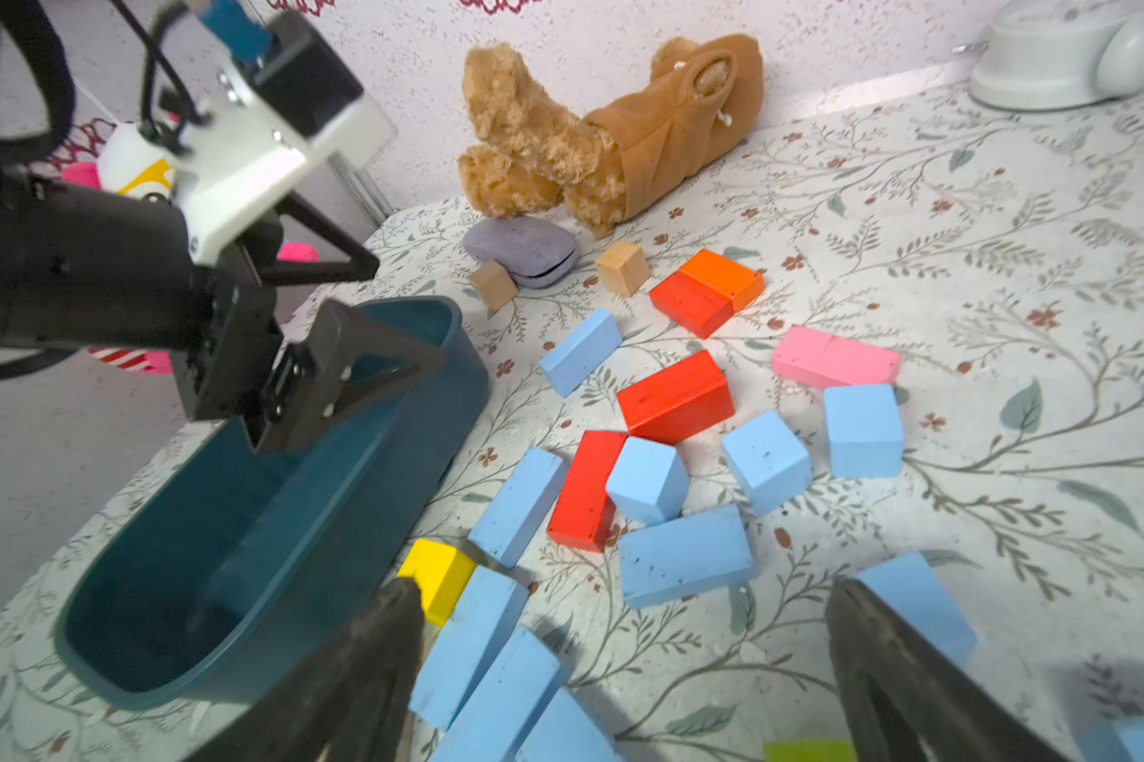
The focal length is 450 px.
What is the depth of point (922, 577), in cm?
16.0
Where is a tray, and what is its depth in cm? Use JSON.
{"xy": [349, 514], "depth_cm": 24.2}
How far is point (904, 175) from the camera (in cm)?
36.0
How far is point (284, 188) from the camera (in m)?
0.19
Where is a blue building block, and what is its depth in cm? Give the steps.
Position in the image: (684, 555)
Edge pixels: (620, 575), (747, 540)
Size in pixels = sqrt((747 - 620)^2 + (575 - 540)^2) = 132 px
Real size ≈ 6.0 cm
Depth = focal length * real size / size in pixels = 450 * 6.0 / 132 = 20.5 cm
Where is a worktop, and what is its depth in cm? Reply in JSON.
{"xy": [1033, 290], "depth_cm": 25.5}
